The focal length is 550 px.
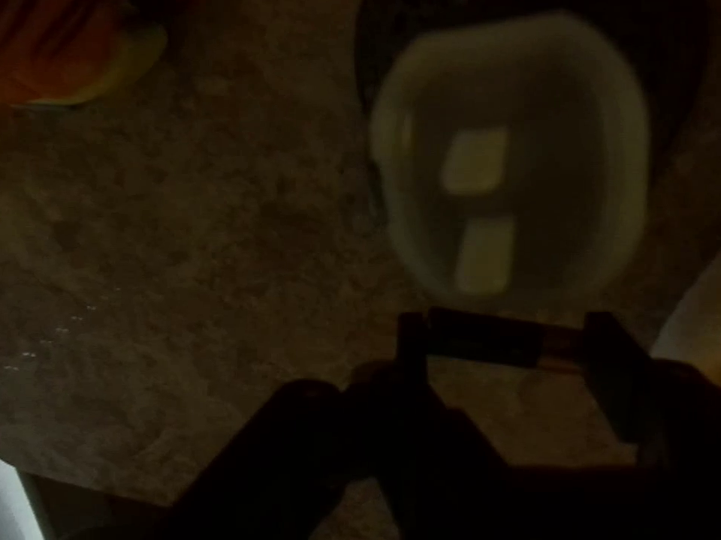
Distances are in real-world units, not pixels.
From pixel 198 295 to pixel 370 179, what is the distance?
8.9 centimetres

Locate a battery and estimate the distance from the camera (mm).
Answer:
[487,337], 155 mm

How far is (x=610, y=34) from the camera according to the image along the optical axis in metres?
0.133

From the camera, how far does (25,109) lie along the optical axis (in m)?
0.202

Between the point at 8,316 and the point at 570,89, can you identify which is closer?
the point at 570,89

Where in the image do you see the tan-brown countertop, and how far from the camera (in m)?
(224, 225), 0.203 m

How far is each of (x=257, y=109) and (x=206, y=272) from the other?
70 millimetres

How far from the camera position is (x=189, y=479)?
28.3 centimetres

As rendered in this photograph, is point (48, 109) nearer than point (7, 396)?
Yes

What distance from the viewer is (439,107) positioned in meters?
0.071

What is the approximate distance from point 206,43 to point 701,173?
0.493 ft

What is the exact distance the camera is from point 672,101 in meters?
0.139

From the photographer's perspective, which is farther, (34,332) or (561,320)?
(34,332)

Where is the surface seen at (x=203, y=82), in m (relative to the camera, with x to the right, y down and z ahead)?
(-0.049, -0.059, 0.178)

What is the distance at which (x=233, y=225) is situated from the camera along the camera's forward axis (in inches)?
7.94

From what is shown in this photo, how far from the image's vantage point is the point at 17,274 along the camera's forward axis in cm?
24.4

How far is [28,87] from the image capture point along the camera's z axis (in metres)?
0.146

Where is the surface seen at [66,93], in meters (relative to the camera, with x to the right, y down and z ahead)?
(-0.077, -0.047, 0.153)

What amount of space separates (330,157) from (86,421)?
195 mm
